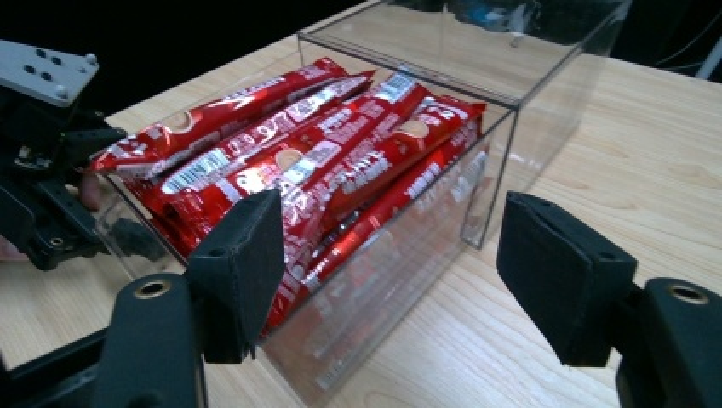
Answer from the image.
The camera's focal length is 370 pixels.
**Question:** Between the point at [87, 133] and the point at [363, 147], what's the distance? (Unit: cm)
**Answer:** 22.3 cm

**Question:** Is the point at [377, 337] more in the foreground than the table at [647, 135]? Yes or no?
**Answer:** yes

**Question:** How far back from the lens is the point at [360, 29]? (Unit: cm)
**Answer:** 28.1 cm

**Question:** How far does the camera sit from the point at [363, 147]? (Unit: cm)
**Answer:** 17.0 cm

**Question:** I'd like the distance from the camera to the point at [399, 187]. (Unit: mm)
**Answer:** 155 mm

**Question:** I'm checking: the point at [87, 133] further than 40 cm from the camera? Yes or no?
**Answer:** no

